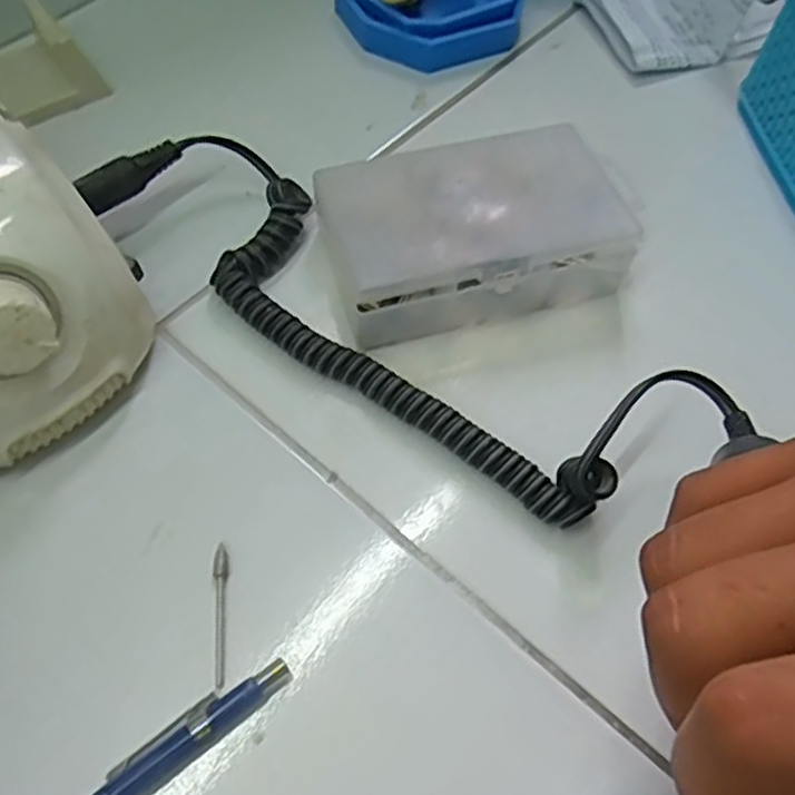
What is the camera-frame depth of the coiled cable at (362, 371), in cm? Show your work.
Edges: (116, 159), (723, 461)
Physical size parallel to the image plane ≈ 26.0 cm
Size in the image = √((723 - 116)² + (461 - 159)²) = 678 px
Focal length ≈ 740 px
Depth = focal length × physical size / size in the image = 740 × 26.0 / 678 = 28.4 cm
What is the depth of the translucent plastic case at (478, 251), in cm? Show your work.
Edges: (333, 276), (631, 210)
Physical size parallel to the image plane ≈ 12.5 cm
Size in the image = √((631 - 333)² + (276 - 210)²) = 305 px
Depth = focal length × physical size / size in the image = 740 × 12.5 / 305 = 30.3 cm
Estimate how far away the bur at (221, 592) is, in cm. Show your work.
Edges: (221, 542), (221, 690)
Physical size parallel to the image plane ≈ 4.8 cm
Size in the image = 690 - 542 = 148 px
Depth = focal length × physical size / size in the image = 740 × 4.8 / 148 = 24.0 cm
